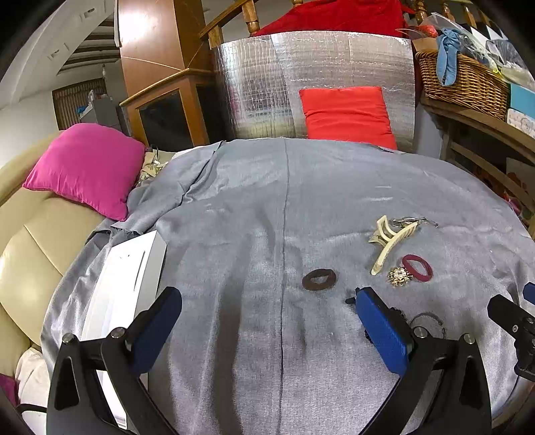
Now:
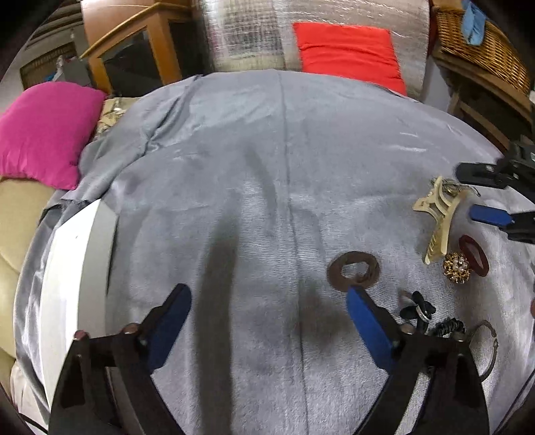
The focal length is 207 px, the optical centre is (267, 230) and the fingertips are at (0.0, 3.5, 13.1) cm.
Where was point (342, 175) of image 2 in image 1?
[321, 224]
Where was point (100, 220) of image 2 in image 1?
[156, 246]
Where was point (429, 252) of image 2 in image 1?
[374, 267]
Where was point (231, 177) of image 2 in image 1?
[246, 226]
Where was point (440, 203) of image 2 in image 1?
[386, 234]
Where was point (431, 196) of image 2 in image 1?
[377, 230]
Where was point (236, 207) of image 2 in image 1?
[249, 244]
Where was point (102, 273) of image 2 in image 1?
[155, 280]
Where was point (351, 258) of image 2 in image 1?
[319, 273]
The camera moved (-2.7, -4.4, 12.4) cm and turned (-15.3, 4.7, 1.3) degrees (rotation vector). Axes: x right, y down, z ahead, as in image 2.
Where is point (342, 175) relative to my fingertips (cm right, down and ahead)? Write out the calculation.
Same point in image 1: (321, 224)
Lens distortion: too large to triangulate
Estimated depth ≈ 24.1 cm
Right of the camera ≈ 9.5 cm
Down from the camera ≈ -6.9 cm
Offset = (right, down, depth) - fingertips = (9.5, -6.9, 24.1) - (0.0, 3.5, 13.1) = (9.5, -10.4, 11.0) cm
Between the fingers? no
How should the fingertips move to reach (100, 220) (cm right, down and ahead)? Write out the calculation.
Same point in image 1: (156, 246)
Lens distortion: too large to triangulate
Estimated depth ≈ 19.0 cm
Right of the camera ≈ -20.3 cm
Down from the camera ≈ -1.2 cm
Offset = (right, down, depth) - fingertips = (-20.3, -1.2, 19.0) - (0.0, 3.5, 13.1) = (-20.3, -4.7, 5.9) cm
Between the fingers? no
